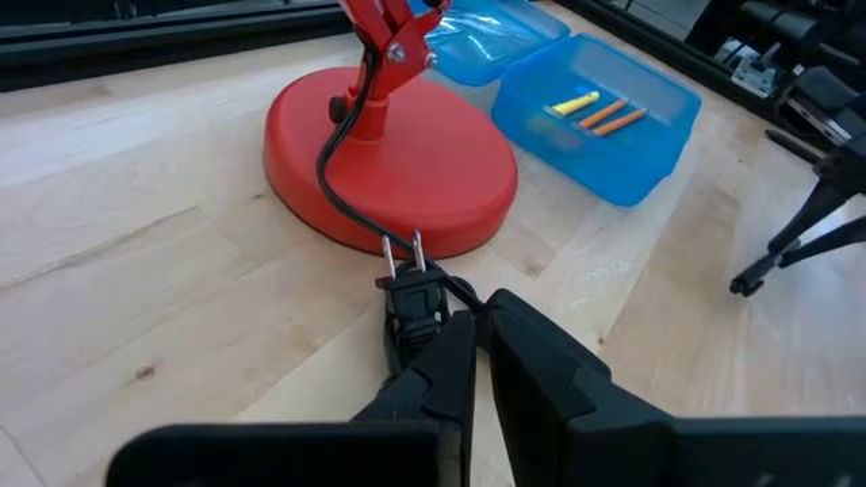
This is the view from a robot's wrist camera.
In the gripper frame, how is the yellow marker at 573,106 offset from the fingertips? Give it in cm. 11.0 right / 4.1 up / 31.3 forward
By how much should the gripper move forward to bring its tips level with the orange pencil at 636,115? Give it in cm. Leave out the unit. 34.2
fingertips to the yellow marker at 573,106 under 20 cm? no
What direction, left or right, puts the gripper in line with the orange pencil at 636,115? right
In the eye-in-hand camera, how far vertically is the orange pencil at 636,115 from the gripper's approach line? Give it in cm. 3.2 up
